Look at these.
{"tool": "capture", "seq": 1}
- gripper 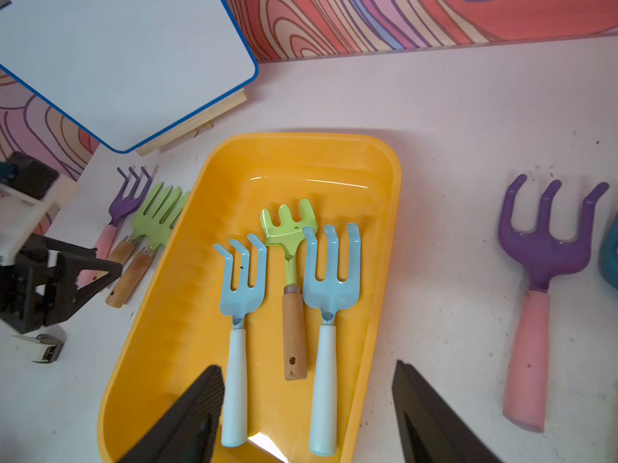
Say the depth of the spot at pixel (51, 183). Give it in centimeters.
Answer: ~25.7 centimetres.
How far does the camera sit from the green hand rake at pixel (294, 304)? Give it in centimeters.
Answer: ~28.1 centimetres.
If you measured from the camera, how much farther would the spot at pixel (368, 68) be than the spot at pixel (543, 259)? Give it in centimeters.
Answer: ~17.0 centimetres.
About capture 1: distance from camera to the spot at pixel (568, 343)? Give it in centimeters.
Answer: ~22.1 centimetres.
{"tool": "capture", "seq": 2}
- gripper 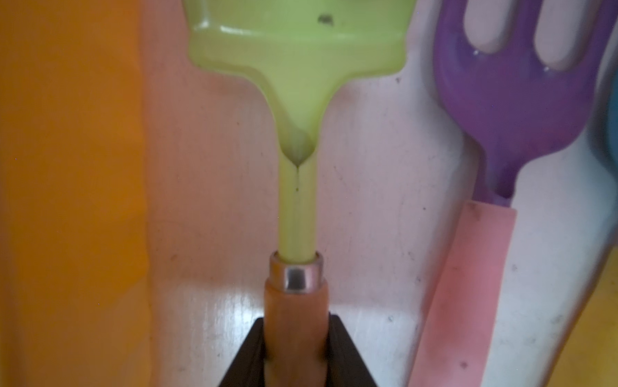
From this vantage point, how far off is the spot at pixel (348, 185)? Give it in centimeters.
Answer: ~10.3 centimetres.
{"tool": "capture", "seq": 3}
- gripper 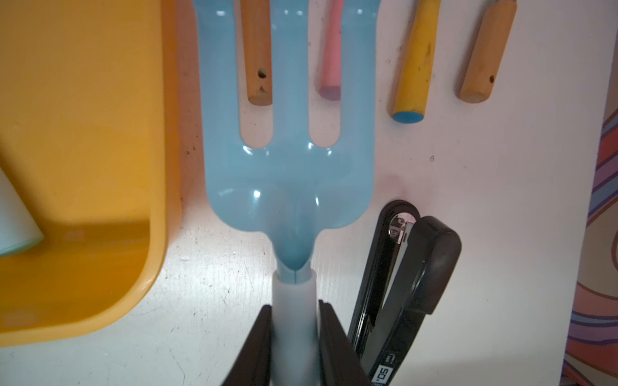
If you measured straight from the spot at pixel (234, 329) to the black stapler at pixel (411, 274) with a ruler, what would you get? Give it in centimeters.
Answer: ~15.7 centimetres.
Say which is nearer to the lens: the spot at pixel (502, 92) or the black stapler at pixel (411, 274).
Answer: The black stapler at pixel (411, 274).
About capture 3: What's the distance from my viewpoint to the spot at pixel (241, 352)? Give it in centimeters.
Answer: ~6.7 centimetres.
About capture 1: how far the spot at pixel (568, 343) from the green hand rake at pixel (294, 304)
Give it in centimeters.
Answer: ~25.0 centimetres.
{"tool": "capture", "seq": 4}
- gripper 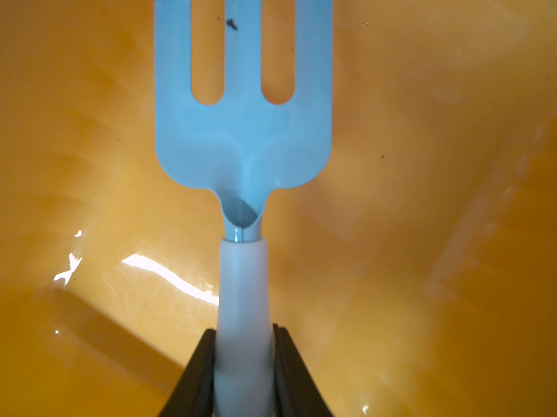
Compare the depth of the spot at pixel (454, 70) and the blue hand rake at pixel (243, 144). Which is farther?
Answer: The spot at pixel (454, 70).
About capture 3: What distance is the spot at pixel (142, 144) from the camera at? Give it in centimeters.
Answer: ~16.6 centimetres.
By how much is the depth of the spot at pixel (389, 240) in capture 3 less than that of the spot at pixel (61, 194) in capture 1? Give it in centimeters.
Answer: 6.3 centimetres.
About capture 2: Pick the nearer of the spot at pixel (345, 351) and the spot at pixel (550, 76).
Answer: The spot at pixel (345, 351).
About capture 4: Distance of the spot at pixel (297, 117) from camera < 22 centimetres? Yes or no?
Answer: Yes.
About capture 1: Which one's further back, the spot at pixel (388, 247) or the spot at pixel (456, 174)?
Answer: The spot at pixel (456, 174).
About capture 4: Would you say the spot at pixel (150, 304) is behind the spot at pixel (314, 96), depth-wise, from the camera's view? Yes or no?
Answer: Yes.
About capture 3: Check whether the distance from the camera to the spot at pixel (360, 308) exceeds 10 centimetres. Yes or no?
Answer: Yes.
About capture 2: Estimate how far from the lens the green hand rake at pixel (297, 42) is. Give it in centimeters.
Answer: ~6.9 centimetres.
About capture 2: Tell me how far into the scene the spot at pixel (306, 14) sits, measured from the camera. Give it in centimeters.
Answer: ~6.7 centimetres.
